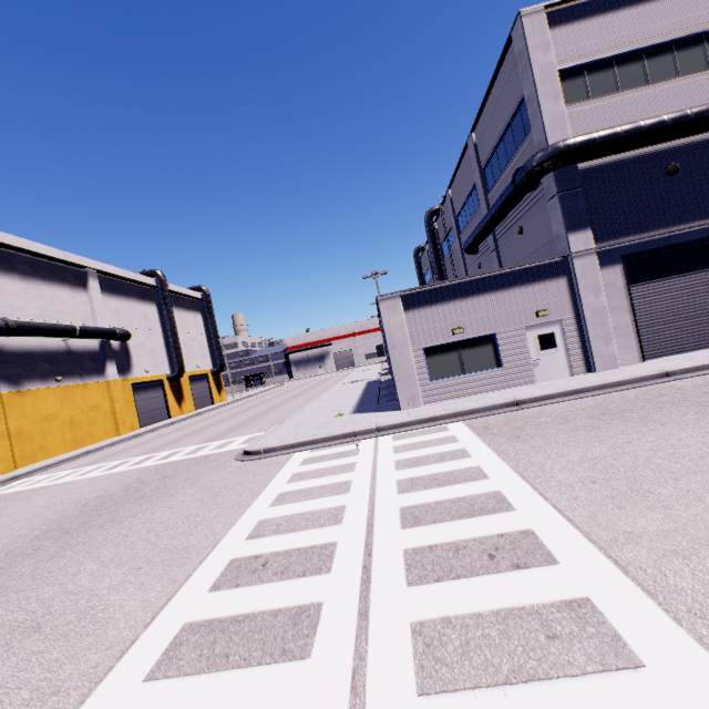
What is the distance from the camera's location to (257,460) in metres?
12.7

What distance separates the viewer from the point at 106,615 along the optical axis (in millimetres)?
5152

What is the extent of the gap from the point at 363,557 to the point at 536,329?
12.7m

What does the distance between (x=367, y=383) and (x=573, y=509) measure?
85.5ft

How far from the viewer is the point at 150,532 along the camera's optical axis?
800 centimetres

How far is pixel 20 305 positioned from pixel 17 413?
7695 millimetres

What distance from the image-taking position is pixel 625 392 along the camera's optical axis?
11.4 meters

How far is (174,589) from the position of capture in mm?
5449

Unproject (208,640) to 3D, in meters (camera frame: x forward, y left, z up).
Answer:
(4.21, 1.73, -3.40)

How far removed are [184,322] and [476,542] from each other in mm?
47575

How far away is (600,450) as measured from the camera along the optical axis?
731 cm

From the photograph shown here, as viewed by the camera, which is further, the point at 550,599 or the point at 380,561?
the point at 380,561

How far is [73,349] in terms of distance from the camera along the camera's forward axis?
28.5 meters

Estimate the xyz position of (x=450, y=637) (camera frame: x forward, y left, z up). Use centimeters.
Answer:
(355, -96, -283)

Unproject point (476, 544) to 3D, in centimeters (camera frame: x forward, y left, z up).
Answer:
(499, -172, -268)

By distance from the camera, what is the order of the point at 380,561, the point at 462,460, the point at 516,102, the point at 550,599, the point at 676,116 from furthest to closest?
the point at 516,102, the point at 676,116, the point at 462,460, the point at 380,561, the point at 550,599

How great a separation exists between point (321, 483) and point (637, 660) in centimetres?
672

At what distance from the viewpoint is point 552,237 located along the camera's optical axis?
52.0ft

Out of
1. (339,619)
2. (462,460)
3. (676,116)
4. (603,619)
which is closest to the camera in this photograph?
(603,619)

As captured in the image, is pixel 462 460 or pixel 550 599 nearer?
pixel 550 599

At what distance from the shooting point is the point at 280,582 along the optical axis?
5.07 metres

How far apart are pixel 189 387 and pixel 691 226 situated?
151 ft
